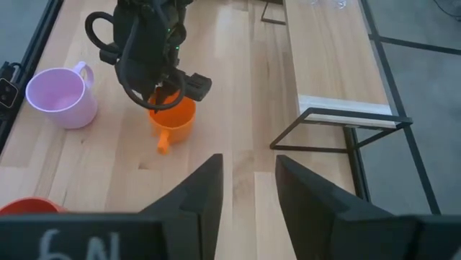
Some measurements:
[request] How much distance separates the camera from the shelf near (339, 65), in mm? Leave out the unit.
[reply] 460
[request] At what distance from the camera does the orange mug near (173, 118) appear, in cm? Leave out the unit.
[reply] 46.5
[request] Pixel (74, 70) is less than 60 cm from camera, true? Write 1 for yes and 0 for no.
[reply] 1
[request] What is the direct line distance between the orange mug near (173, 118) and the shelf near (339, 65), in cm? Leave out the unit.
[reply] 34.5
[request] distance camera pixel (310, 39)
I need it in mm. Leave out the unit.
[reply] 470
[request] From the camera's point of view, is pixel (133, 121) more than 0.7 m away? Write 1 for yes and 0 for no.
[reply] 0
